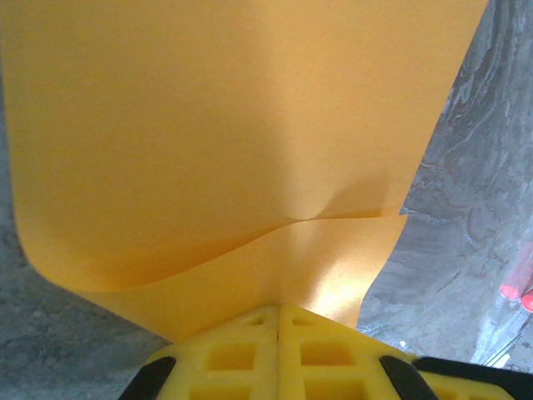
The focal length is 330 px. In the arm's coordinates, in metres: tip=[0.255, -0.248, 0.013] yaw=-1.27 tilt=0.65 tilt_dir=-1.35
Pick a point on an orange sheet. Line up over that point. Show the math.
Orange sheet: pixel (217, 125)
Spot straight below the gripper: (272, 320)
Offset right in the image ≈ -0.012 m
Offset up in the image ≈ 0.059 m
Image right, in the arm's axes = (cos(yaw), sin(yaw)) = (cos(-1.27), sin(-1.27)) = (0.296, -0.955)
Image up, in the arm's axes = (-sin(yaw), cos(yaw)) = (0.955, 0.296)
Move = offset right × image right + offset up × image up = -0.012 × (0.296, -0.955) + 0.059 × (0.955, 0.296) = (0.053, 0.029) m
Goal = tip + move = (0.255, -0.248) + (0.053, 0.029) = (0.308, -0.219) m
Length of the move = √(0.053² + 0.029²) = 0.060 m
Lined up to begin with (within 0.02 m)? 0.060 ≥ 0.02, so no
